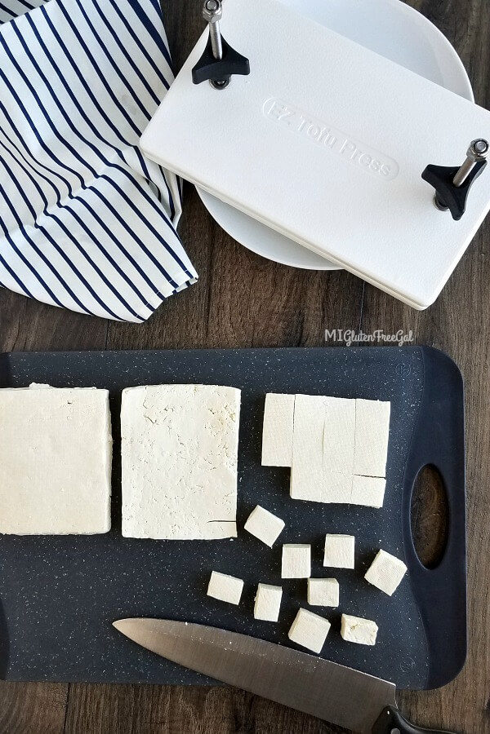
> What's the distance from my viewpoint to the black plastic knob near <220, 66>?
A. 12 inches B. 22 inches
B. 22 inches
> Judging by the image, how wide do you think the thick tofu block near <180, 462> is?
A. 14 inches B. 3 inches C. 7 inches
B. 3 inches
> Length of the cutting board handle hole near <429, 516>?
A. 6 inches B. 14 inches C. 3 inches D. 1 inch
C. 3 inches
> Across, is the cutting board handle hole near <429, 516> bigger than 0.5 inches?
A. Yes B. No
A. Yes
